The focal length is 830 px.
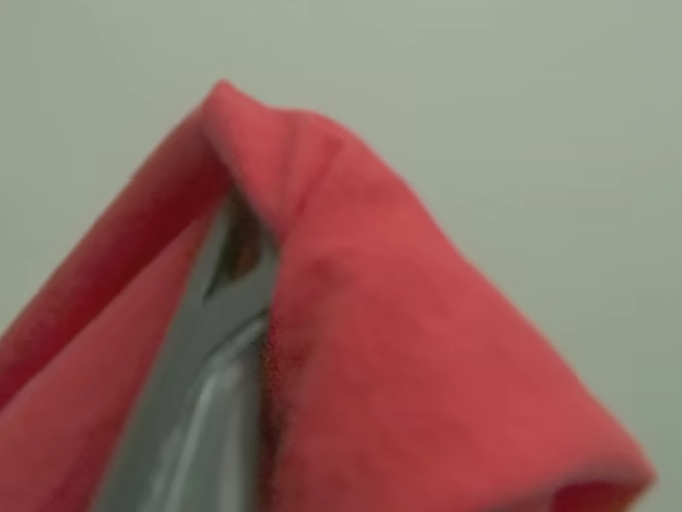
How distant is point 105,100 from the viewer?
517 mm

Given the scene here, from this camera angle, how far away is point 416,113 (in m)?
0.68

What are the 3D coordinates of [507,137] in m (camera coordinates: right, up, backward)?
(0.150, 0.109, -0.750)

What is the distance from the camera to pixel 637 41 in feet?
2.69

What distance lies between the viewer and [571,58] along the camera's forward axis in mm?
771

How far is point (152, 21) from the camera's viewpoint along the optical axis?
0.52 metres

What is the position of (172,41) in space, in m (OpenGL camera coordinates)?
(-0.114, 0.144, -0.534)

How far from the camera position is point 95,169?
52.6cm

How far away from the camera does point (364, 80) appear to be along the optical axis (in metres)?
0.64

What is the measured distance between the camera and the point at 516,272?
801 millimetres

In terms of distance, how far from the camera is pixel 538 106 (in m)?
0.76
